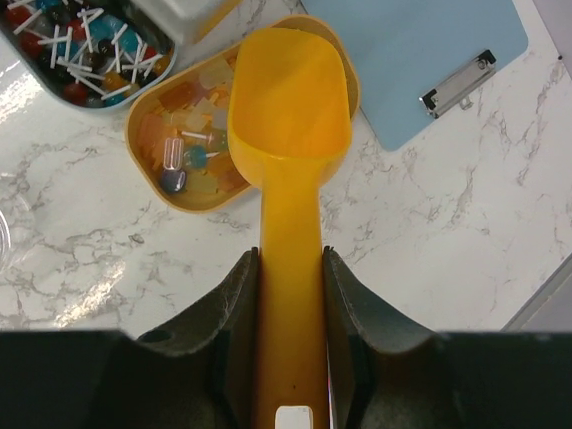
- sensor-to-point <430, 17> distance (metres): 0.378
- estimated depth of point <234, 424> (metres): 0.079
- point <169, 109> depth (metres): 0.315
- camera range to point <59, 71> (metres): 0.293
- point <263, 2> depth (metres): 0.337
